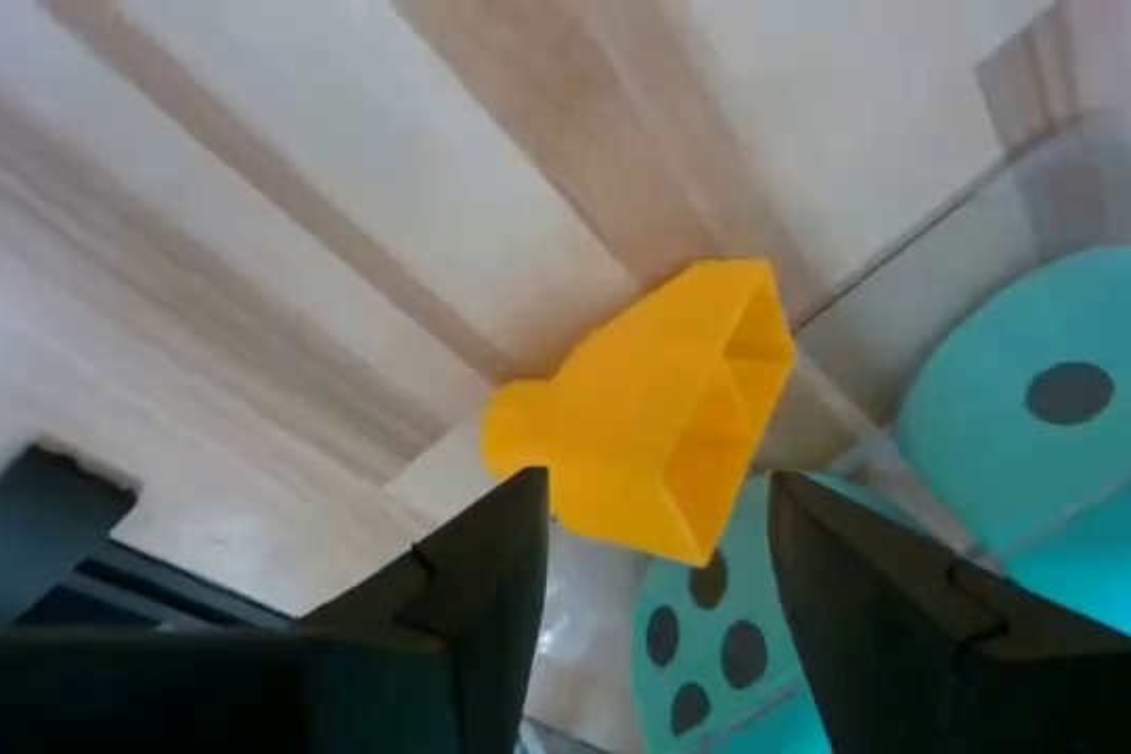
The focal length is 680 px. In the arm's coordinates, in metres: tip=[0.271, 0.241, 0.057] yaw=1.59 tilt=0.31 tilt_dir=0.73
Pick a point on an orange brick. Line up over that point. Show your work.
Orange brick: at (648, 428)
Spot straight below the gripper: (581, 300)
Gap right in the picture ≈ 0.005 m
Gap up in the picture ≈ -0.007 m
Picture right, in the arm's axes = (cos(yaw), sin(yaw)) = (cos(1.59), sin(1.59)) = (-0.019, 1.000)
Picture up, in the arm's axes = (-sin(yaw), cos(yaw)) = (-1.000, -0.019)
Move = gap right · picture right + gap up · picture up = 0.005 · (-0.019, 1.000) + (-0.007) · (-1.000, -0.019) = (0.007, 0.005) m
New position = tip + move = (0.271, 0.241) + (0.007, 0.005) = (0.278, 0.246) m
Length of the move = √(0.007² + 0.005²) = 0.009 m
Lined up to begin with (within 0.02 m)? 0.009 < 0.02, so yes
